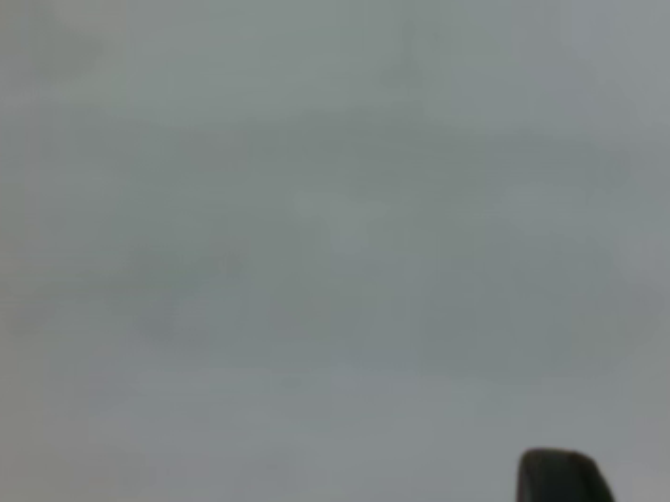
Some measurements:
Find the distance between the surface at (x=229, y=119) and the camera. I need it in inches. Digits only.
22.1
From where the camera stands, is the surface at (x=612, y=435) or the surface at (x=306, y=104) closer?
surface at (x=612, y=435)
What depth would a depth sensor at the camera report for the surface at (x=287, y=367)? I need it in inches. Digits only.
19.7
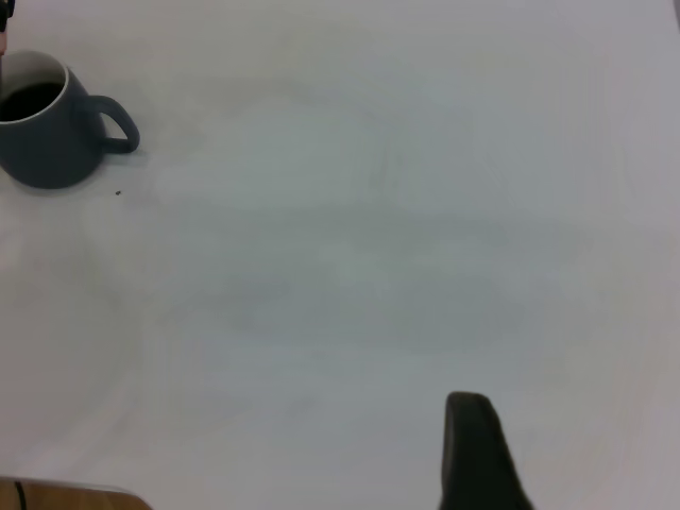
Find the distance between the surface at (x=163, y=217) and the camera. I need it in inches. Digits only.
22.0
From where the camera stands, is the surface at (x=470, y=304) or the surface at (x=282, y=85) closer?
surface at (x=470, y=304)
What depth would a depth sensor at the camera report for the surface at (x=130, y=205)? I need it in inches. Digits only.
22.2
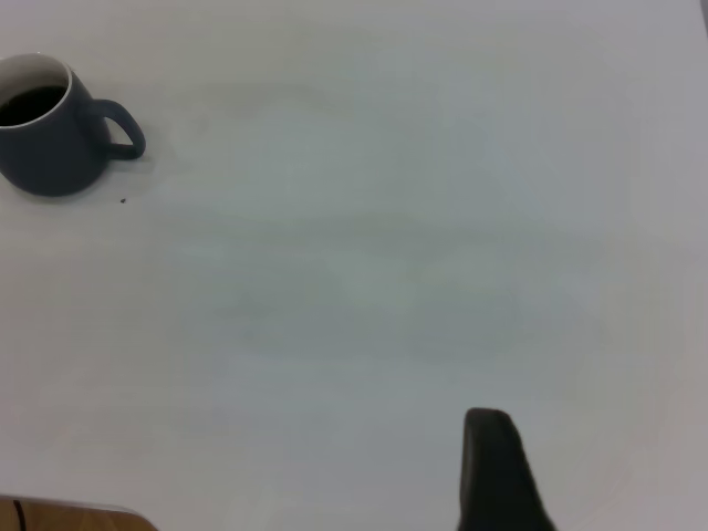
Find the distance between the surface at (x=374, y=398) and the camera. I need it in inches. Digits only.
19.1
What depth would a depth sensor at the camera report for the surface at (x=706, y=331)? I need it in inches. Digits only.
20.3
